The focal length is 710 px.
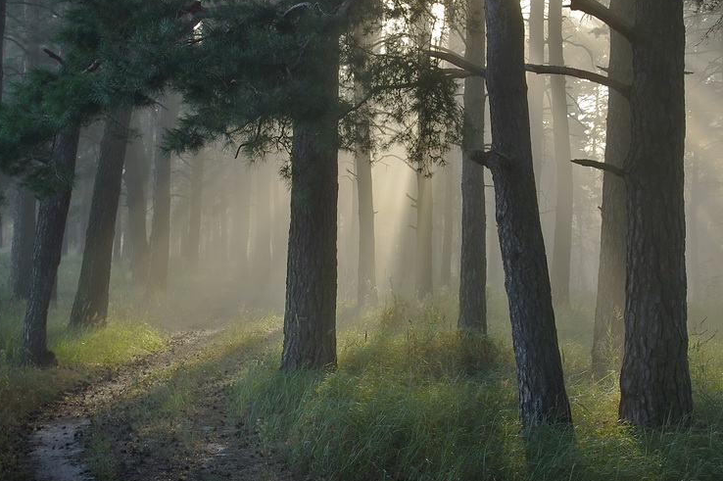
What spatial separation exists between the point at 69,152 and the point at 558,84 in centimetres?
1230

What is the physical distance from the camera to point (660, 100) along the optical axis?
676 cm

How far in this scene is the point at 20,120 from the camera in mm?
7279

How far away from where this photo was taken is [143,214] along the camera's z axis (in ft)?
76.3

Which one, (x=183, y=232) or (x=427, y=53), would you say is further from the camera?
(x=183, y=232)

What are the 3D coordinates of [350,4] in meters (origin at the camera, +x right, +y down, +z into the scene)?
(-0.11, -2.32, 6.83)

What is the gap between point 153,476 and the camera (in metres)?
7.01

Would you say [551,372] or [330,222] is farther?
[330,222]

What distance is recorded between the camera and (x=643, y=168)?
678cm

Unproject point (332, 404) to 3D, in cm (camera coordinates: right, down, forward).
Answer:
(-30, 172, 769)

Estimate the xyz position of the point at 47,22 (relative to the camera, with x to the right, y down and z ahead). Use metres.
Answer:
(-10.49, -7.33, 23.71)

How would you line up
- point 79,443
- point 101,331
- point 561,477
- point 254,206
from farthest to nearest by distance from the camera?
1. point 254,206
2. point 101,331
3. point 79,443
4. point 561,477

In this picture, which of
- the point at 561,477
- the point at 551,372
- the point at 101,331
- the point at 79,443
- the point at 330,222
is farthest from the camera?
the point at 101,331

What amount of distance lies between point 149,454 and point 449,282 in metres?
14.1

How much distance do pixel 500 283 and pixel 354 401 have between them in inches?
675

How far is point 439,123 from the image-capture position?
769cm

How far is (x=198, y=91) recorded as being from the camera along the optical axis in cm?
649

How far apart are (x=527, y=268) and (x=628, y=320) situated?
122cm

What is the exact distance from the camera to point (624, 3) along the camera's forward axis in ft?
33.0

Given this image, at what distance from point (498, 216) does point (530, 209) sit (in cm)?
32

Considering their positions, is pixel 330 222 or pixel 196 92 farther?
pixel 330 222

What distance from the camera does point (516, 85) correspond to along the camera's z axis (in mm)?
6709

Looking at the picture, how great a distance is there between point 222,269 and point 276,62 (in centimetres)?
3089
